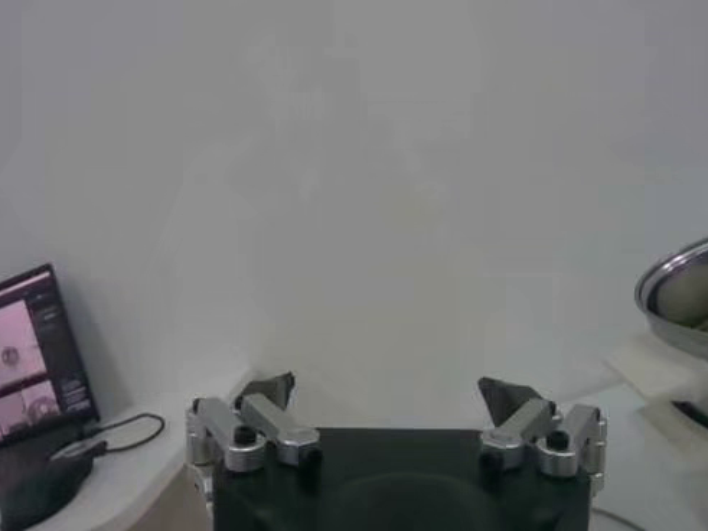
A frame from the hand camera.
Question: I'd like the distance from the camera to the spot at (511, 261). [inches] Round it. Reply in plain English.
Answer: Looks like 26 in.

Question: Is the spot at (93, 175) less than 60 in out from the lens?
Answer: Yep

Question: The spot at (286, 357): less than 20 in from camera?
Answer: Nope

Question: Is it the spot at (685, 264) or the spot at (319, 274) that's farther from the camera? Reply in plain English.
Answer: The spot at (319, 274).

Question: Determine whether the spot at (41, 51) is located at a distance greater than 20 in from the camera.
Answer: Yep

Question: How far does the camera sit from the spot at (607, 195)? [inches] Round it. Reply in plain English.
Answer: 25 in.

